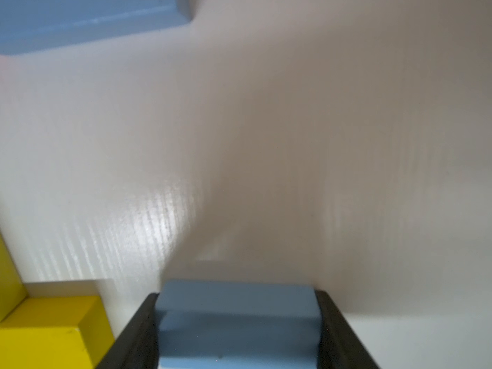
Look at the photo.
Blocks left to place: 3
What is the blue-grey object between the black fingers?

Block

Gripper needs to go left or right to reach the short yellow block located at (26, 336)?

left

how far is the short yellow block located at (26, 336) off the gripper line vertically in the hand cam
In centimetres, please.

down 0.7

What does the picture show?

A gripper with black fingers is at a blue-grey block above a pale surface, with another blue-grey object and yellow blocks nearby.

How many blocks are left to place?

There are 3 blocks left to place.

